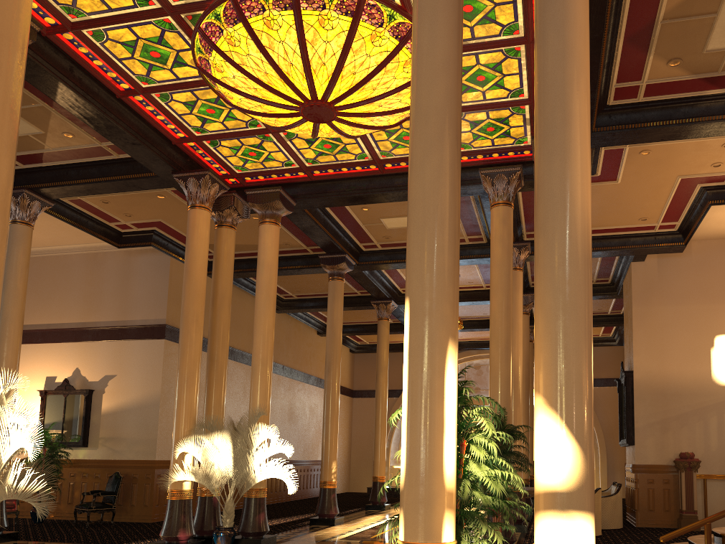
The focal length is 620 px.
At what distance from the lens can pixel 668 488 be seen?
12302 mm

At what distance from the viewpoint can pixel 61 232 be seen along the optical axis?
14777 mm

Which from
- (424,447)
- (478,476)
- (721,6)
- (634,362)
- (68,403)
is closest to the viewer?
(424,447)

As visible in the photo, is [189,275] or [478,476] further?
[189,275]

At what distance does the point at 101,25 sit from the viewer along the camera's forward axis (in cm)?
774

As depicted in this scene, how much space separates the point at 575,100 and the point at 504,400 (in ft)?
19.1

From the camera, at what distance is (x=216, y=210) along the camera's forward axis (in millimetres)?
11225

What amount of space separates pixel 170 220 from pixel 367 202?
4534mm

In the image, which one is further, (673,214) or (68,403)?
(68,403)

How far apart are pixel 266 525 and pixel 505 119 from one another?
23.3 ft

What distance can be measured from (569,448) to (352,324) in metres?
19.2

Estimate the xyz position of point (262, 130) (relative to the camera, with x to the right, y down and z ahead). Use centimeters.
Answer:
(-147, -202, 979)

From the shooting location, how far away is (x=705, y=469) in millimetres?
12212

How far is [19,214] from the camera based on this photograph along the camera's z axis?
11.5 metres

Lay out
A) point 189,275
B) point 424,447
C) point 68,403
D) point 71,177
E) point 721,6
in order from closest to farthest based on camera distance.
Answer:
1. point 424,447
2. point 721,6
3. point 189,275
4. point 71,177
5. point 68,403

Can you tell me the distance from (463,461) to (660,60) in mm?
5931

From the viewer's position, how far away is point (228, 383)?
658 inches

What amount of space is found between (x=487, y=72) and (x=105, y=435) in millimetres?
11073

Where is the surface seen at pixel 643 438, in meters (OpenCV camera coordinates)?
(6.16, 3.55, 12.77)

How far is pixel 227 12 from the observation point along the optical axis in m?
7.24

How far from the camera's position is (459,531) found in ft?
13.2

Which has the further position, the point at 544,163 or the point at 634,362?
the point at 634,362

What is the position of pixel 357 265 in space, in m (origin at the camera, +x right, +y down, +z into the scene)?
(-0.12, -0.14, 14.94)
